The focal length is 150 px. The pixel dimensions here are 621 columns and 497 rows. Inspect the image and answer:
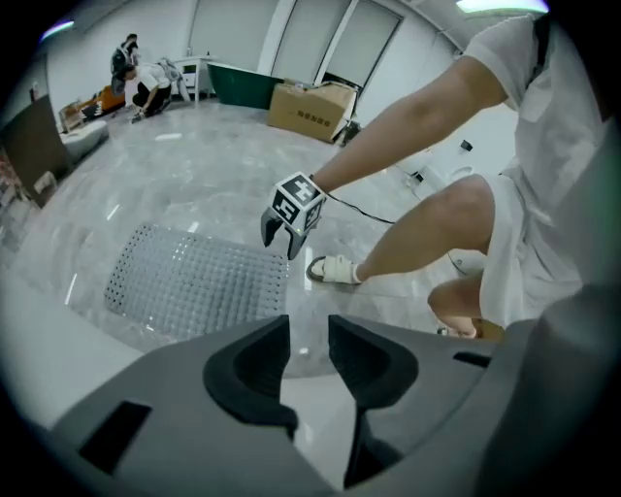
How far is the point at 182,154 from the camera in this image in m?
0.706

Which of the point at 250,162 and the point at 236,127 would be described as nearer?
the point at 250,162

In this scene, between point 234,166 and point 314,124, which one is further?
point 314,124

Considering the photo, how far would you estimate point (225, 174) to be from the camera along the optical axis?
0.724m

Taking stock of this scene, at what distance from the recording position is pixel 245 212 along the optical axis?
635 millimetres

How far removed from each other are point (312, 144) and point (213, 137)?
93.2cm

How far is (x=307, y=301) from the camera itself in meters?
0.524

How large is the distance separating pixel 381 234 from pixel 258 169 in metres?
0.877

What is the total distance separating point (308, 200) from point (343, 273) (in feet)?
1.305

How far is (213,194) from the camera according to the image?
62.6 centimetres

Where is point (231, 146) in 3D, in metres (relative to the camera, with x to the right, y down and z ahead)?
(-0.570, -0.750, 0.900)

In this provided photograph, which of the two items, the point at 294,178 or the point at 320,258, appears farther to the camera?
the point at 320,258

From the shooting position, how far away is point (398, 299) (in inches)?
26.05

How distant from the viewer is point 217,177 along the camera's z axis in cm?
69.4

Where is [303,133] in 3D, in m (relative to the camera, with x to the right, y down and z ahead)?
(-0.050, -1.252, 1.394)

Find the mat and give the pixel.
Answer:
(193, 282)

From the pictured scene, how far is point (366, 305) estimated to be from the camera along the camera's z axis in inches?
23.23

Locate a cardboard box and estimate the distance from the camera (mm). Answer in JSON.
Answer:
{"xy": [311, 111], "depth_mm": 1179}

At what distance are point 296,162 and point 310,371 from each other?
47.62 inches
